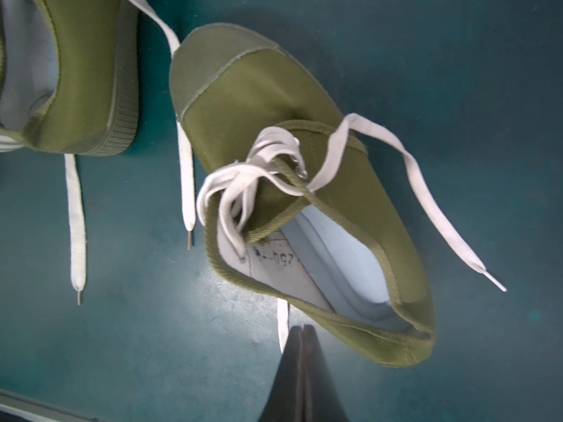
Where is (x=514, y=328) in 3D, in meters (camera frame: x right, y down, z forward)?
(0.197, 0.092, 0.188)

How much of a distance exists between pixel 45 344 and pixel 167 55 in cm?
35.6

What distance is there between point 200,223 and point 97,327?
184 millimetres

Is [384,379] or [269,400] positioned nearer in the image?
[269,400]

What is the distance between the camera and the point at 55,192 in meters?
0.274

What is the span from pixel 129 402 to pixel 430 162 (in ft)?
1.340

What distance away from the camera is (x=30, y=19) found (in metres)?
0.176

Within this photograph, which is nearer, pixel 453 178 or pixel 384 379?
pixel 453 178

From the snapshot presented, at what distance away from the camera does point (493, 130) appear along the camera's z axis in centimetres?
17.2

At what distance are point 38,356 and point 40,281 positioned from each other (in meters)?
0.098

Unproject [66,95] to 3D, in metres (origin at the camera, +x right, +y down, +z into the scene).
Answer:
(-0.154, -0.078, 0.179)

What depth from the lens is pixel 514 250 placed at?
181 mm

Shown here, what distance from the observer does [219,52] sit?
0.530ft

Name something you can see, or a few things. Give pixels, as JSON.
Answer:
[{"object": "pale blue insole", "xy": [340, 263]}]

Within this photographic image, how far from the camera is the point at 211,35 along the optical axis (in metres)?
0.165

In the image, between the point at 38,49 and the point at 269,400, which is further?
the point at 38,49

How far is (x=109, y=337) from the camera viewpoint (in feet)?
0.947

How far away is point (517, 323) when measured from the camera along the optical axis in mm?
188
